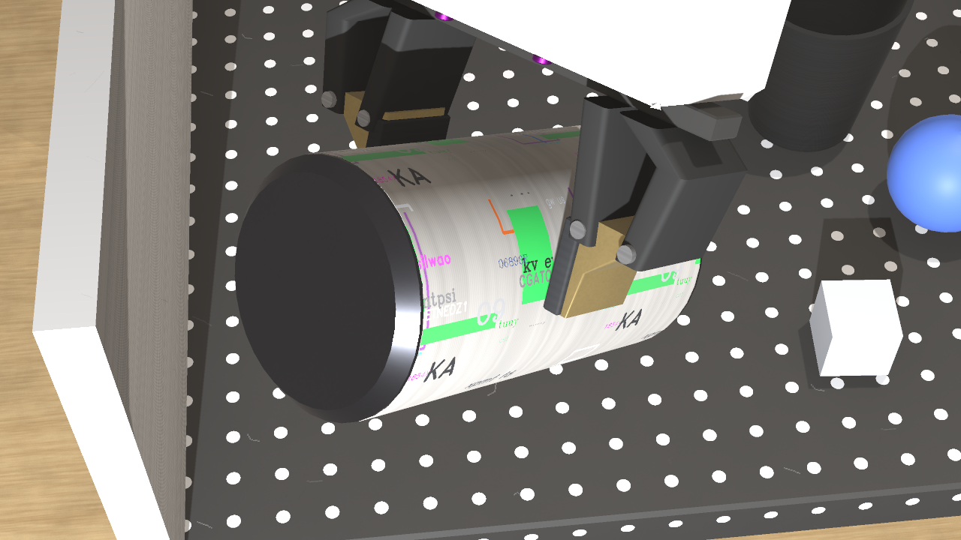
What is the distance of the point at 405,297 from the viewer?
1.137 ft

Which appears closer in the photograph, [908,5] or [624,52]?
[624,52]

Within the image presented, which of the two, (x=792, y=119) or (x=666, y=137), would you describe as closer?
(x=666, y=137)

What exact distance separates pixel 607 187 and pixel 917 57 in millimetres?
508

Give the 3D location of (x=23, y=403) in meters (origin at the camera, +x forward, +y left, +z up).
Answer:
(1.543, 0.463, -0.136)

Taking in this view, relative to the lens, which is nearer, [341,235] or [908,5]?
[341,235]

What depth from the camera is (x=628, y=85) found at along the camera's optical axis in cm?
34.3

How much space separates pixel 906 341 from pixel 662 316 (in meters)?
0.314

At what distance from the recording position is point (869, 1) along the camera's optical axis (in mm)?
758

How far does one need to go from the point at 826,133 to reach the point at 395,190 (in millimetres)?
459

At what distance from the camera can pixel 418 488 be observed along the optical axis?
2.167 feet

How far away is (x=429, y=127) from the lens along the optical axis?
0.424 meters

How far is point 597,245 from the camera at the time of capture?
36.7 cm

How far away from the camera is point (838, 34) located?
78.2 cm

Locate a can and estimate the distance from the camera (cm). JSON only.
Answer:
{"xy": [424, 272], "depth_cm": 34.8}

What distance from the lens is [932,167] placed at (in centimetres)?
70.8

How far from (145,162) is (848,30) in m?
0.368

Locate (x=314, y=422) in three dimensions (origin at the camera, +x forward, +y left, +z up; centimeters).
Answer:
(68.1, 7.4, -6.8)
